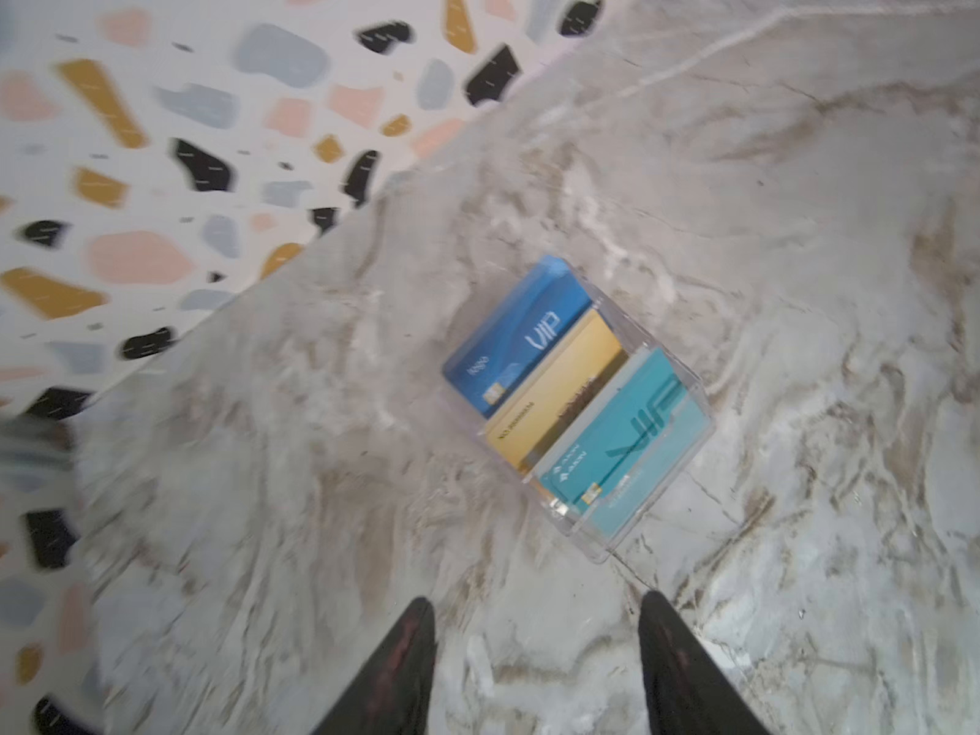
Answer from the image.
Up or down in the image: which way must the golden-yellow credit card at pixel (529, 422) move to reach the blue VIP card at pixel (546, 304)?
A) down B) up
B)
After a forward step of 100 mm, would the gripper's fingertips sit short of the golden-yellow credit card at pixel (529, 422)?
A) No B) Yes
B)
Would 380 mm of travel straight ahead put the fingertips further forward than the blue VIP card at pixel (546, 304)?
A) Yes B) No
A)
